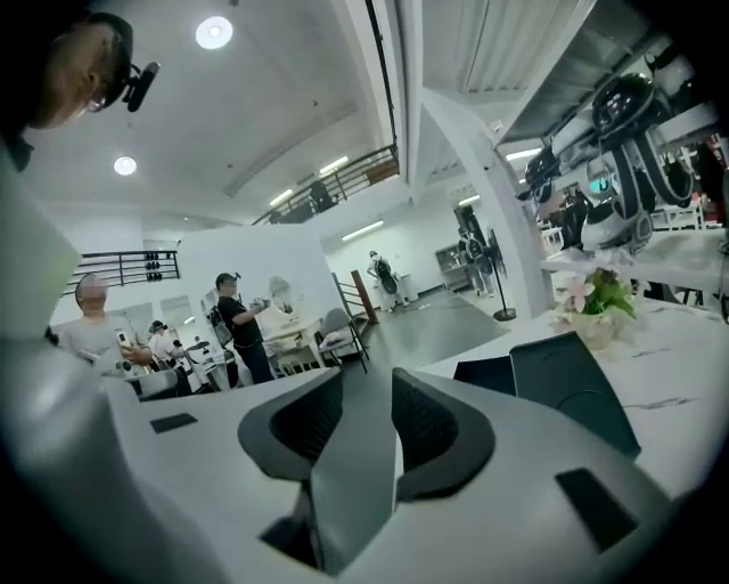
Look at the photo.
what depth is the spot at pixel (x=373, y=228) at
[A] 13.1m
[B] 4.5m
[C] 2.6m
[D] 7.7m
B
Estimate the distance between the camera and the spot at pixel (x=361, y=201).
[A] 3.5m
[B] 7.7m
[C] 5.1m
A
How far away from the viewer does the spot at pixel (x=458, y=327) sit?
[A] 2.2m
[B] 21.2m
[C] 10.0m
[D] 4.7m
A
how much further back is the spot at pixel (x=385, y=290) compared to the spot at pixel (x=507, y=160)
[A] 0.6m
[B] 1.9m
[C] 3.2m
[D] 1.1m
C
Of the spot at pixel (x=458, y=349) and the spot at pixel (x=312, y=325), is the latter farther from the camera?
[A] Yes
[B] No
A
